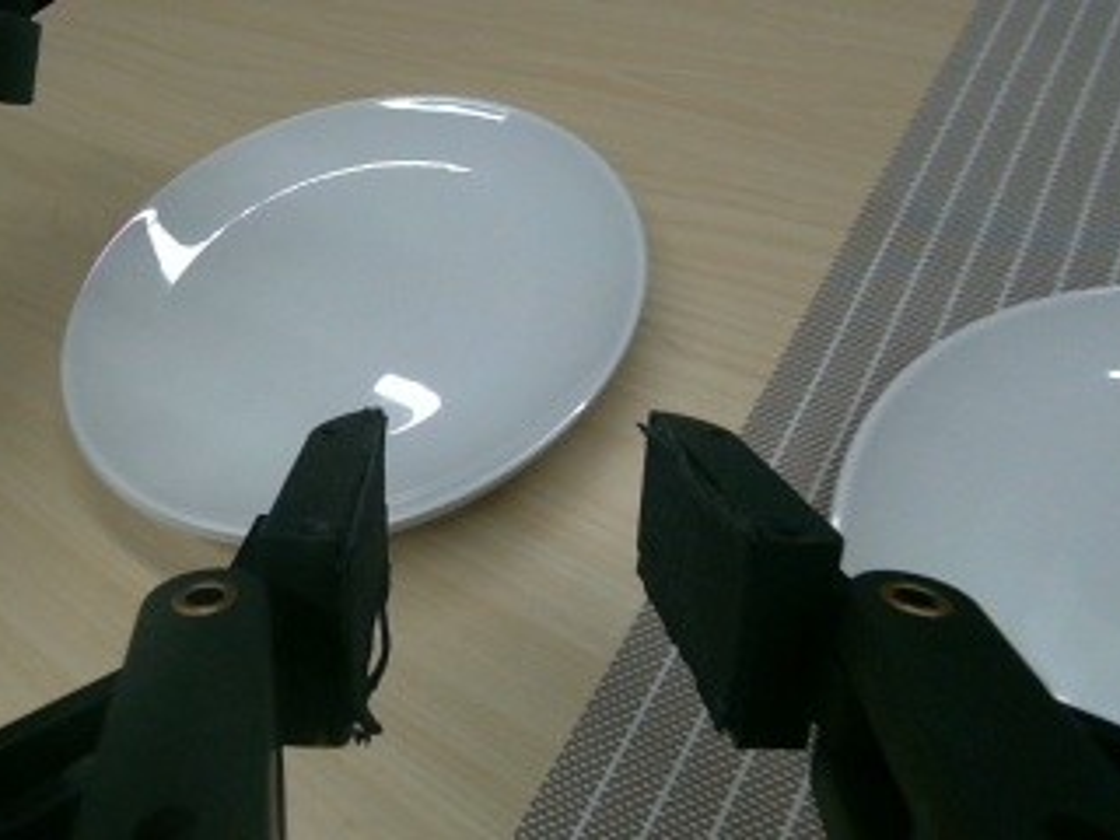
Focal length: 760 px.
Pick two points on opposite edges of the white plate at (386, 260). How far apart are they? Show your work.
Real size ≈ 19.5 cm
Edge pixels: (67, 334), (643, 296)
Size in pixels = √((643 - 67)² + (334 - 296)²) = 577 px
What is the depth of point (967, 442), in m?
0.213
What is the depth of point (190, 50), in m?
0.420
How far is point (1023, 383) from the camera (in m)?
0.217
